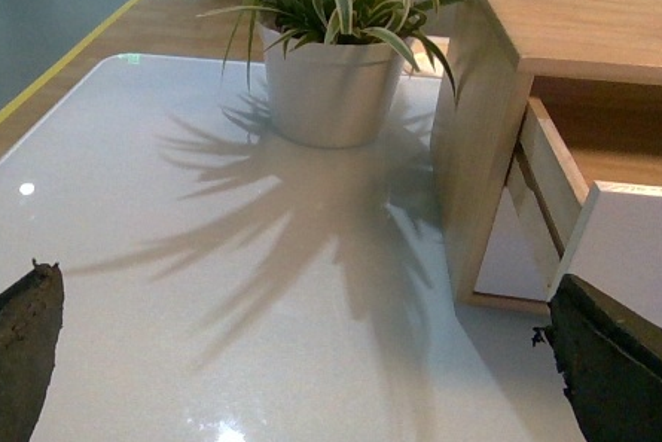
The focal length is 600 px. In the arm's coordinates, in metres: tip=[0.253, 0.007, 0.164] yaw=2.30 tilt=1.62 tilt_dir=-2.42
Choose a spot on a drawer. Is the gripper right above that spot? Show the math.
Drawer: pixel (649, 261)
Going straight down, the gripper lands: below the image
Offset right in the image ≈ 0.178 m
Offset up in the image ≈ 0.140 m
Image right, in the arm's axes = (cos(yaw), sin(yaw)) = (cos(2.30), sin(2.30)) = (-0.666, 0.746)
Image up, in the arm's axes = (-sin(yaw), cos(yaw)) = (-0.746, -0.666)
Move = offset right × image right + offset up × image up = 0.178 × (-0.666, 0.746) + 0.140 × (-0.746, -0.666) = (-0.223, 0.040) m
Target = tip + move = (0.253, 0.007) + (-0.223, 0.040) = (0.030, 0.047) m
Length of the move = √((-0.223)² + 0.040²) = 0.227 m
Lined up (within 0.02 m)? 0.227 ≥ 0.02, so no
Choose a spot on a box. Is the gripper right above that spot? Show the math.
Box: pixel (607, 23)
Going straight down, the gripper lands: below the image
Offset right in the image ≈ 0.244 m
Offset up in the image ≈ 0.327 m
Image right, in the arm's axes = (cos(yaw), sin(yaw)) = (cos(2.30), sin(2.30)) = (-0.666, 0.746)
Image up, in the arm's axes = (-sin(yaw), cos(yaw)) = (-0.746, -0.666)
Move = offset right × image right + offset up × image up = 0.244 × (-0.666, 0.746) + 0.327 × (-0.746, -0.666) = (-0.406, -0.036) m
Target = tip + move = (0.253, 0.007) + (-0.406, -0.036) = (-0.153, -0.029) m
Length of the move = √((-0.406)² + (-0.036)²) = 0.408 m
Lined up (within 0.02 m)? 0.408 ≥ 0.02, so no
